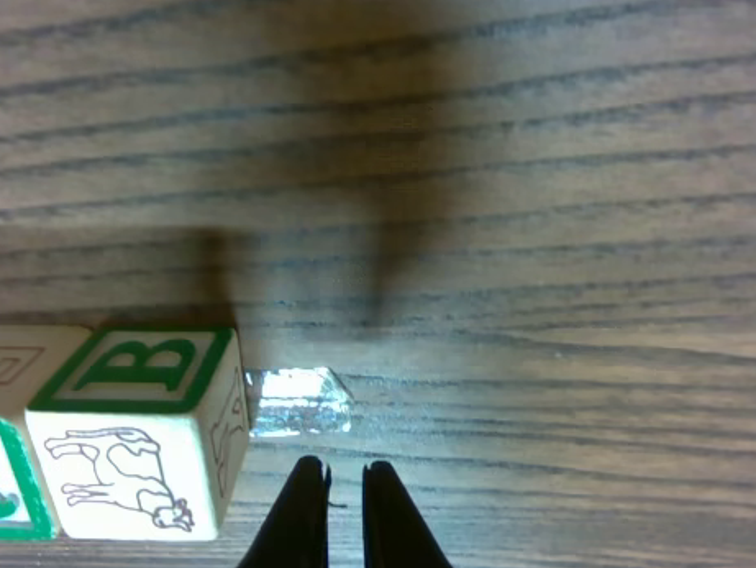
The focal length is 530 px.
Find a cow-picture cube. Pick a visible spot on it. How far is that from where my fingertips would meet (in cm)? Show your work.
Where the fingertips would meet: pixel (360, 487), depth ≈ 9.5 cm
Cow-picture cube: pixel (138, 419), depth ≈ 8.8 cm
Ahead = object depth − fingertip depth = 8.8 − 9.5 = -0.7 cm
Right of the fingertips ≈ -3.7 cm
Down from the fingertips ≈ -1.4 cm
Total distance = √(ahead² + right² + down²) = √((-0.7)² + (-3.7)² + (-1.4)²) = 4.0 cm
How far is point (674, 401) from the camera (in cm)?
12.0
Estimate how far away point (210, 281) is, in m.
0.109
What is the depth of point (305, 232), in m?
0.104
